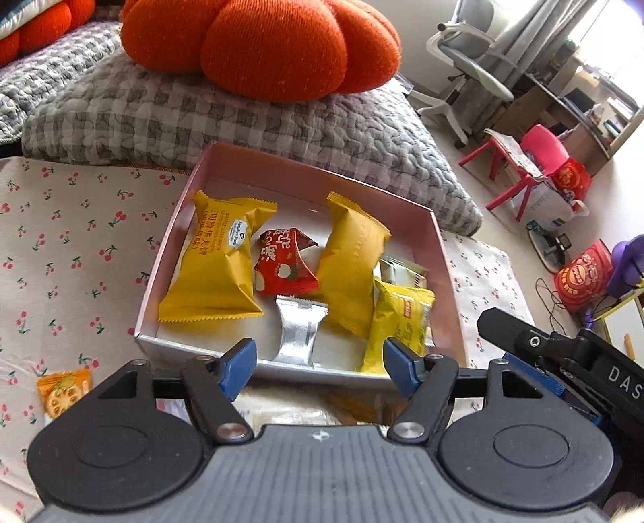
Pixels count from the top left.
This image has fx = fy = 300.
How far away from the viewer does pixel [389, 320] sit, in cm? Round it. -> 23 cm
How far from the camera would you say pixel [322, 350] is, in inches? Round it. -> 9 in
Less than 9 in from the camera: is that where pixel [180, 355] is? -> Yes
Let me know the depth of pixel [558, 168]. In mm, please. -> 1072 mm
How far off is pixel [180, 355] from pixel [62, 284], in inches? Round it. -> 5 in
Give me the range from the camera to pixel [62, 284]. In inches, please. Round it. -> 7 in
